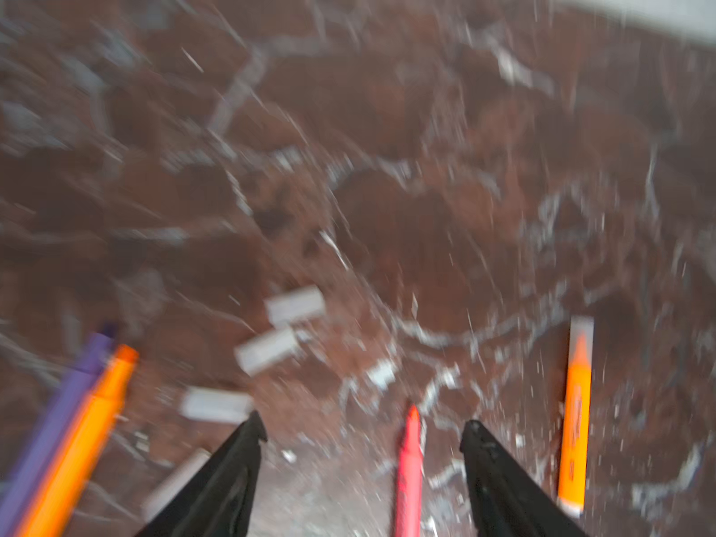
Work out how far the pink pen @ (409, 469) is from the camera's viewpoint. 8 inches, roughly.
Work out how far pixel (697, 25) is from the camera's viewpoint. 15 inches, roughly.
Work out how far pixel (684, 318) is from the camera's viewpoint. 11 inches, roughly.
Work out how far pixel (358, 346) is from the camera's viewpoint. 9 inches, roughly.
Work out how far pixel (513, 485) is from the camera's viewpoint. 3 inches, roughly.
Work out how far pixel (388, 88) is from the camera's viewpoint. 10 inches, roughly.
